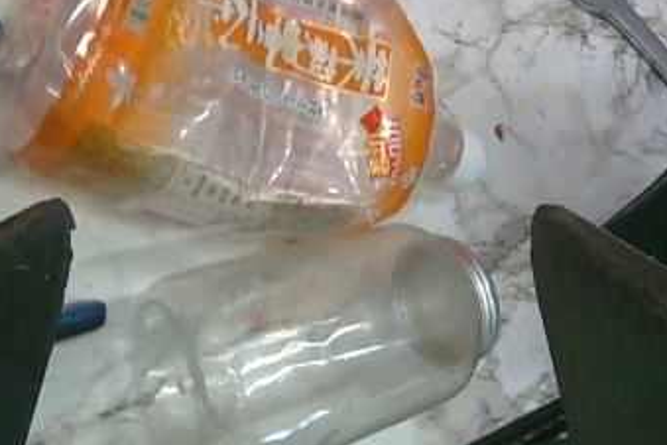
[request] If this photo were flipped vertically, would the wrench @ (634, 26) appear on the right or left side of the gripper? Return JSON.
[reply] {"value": "right"}
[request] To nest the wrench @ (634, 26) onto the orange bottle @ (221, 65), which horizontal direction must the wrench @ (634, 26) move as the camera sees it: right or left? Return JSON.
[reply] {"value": "left"}
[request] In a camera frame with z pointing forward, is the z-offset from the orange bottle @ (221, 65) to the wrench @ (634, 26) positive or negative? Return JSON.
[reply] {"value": "positive"}
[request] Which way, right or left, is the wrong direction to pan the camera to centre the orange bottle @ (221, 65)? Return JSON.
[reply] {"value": "right"}
